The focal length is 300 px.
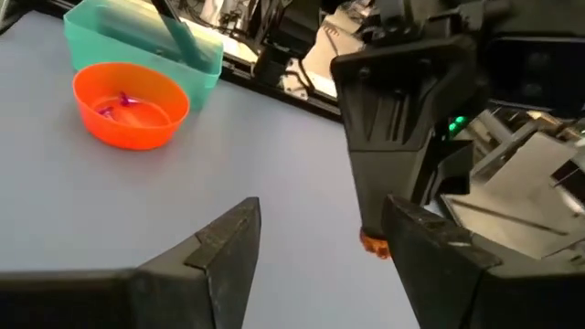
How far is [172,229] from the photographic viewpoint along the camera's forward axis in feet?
0.961

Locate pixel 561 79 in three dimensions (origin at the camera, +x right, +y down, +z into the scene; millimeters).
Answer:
(123, -38, 132)

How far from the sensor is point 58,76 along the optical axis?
0.363 meters

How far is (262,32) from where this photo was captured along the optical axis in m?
0.505

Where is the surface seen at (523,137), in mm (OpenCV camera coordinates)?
(2078, -228, 2599)

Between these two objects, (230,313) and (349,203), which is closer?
(230,313)

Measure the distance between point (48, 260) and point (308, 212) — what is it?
0.897ft

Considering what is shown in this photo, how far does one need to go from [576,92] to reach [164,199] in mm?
326

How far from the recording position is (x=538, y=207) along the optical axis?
9.868ft

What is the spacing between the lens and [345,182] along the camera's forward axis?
1.600 feet

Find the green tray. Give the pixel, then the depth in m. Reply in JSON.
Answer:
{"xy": [145, 40], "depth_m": 0.460}

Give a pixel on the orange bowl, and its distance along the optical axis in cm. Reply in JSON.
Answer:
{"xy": [131, 104], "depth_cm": 37.5}

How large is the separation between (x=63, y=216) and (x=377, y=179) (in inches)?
10.73

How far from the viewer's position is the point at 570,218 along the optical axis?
9.555ft

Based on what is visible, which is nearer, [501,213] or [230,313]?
[230,313]

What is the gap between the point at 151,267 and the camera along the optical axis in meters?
0.058

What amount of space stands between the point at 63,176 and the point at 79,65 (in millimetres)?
173

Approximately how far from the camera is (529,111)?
150 mm

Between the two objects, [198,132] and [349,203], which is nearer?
[198,132]
